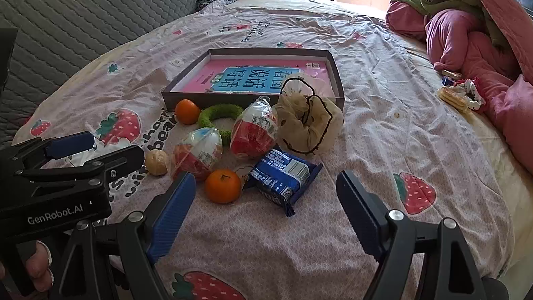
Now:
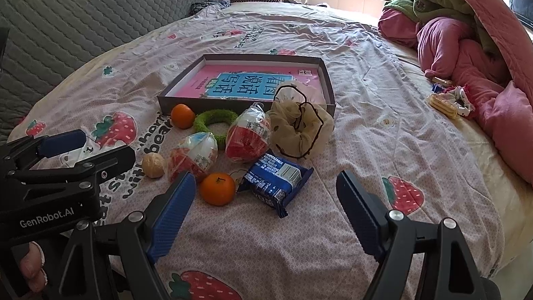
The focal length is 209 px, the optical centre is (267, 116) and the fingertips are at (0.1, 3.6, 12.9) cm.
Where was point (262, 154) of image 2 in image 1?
[268, 150]
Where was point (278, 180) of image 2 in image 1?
[285, 177]
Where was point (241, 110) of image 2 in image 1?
[246, 104]
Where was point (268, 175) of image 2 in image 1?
[275, 171]
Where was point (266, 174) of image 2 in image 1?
[273, 170]
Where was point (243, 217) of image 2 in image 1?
[248, 215]
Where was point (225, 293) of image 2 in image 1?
[229, 294]
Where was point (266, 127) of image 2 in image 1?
[273, 121]
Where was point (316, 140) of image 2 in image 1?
[325, 134]
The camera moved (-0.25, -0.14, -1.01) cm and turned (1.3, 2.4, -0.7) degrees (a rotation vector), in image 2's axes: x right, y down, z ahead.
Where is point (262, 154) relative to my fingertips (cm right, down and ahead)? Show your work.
Match in image 1: (268, 150)
Lens distortion: small
With the camera's turn undone = (268, 150) rotated by (-1.3, -2.4, 0.7) degrees = (259, 155)
Disparity in x = 259 − 262 = -3 px, too small to triangulate
Estimated depth ≈ 24.2 cm
Right of the camera = (x − centre x) × depth ÷ focal length = (262 − 267) × 24.2 ÷ 209 = -0.6 cm
Down from the camera = (y − centre y) × depth ÷ focal length = (154 − 116) × 24.2 ÷ 209 = 4.4 cm
Offset = (right, down, depth) − fingertips = (-0.6, 4.4, 24.2) − (0.1, 3.6, 12.9) = (-0.7, 0.8, 11.3) cm
Between the fingers? no
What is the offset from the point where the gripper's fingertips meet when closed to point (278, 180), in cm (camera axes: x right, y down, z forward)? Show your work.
Match in image 1: (285, 177)
Lens distortion: small
With the camera's turn undone = (285, 177) rotated by (-1.3, -2.4, 0.7) degrees = (276, 182)
Disparity in x = 276 − 278 = -2 px, too small to triangulate
Estimated depth ≈ 20.9 cm
Right of the camera ≈ 1.1 cm
Down from the camera ≈ 6.6 cm
Offset = (right, down, depth) − fingertips = (1.1, 6.6, 20.9) − (0.1, 3.6, 12.9) = (1.0, 3.0, 8.0) cm
Between the fingers? no
